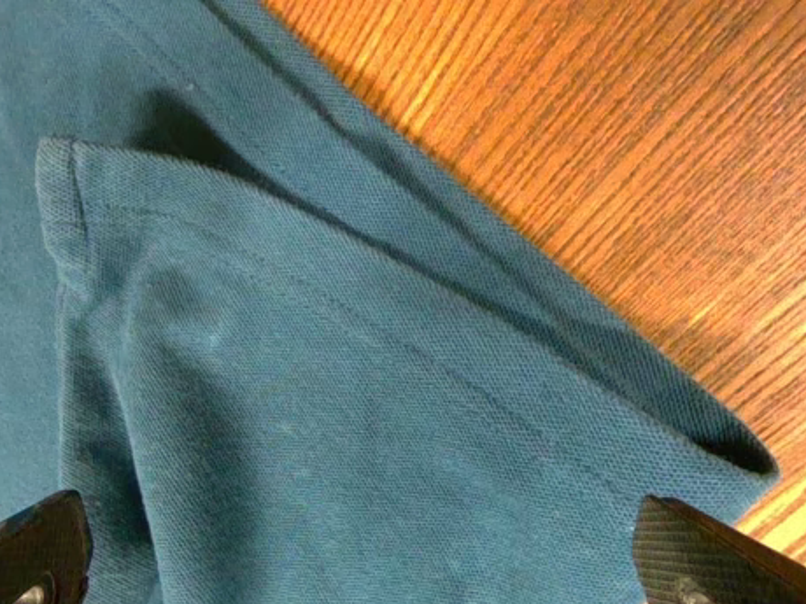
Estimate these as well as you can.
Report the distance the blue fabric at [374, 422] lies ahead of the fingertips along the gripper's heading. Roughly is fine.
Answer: 6 cm.
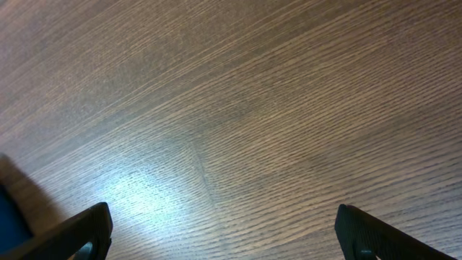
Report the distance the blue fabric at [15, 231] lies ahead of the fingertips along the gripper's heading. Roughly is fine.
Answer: 11 cm.
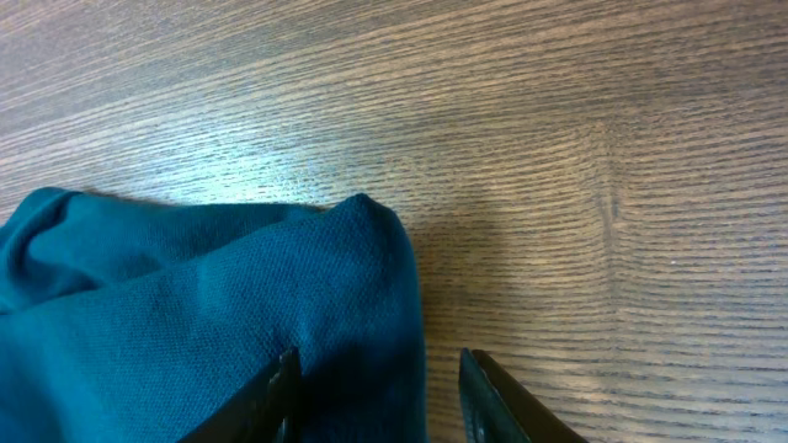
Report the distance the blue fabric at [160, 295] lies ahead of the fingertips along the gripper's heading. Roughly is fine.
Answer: 3 cm.
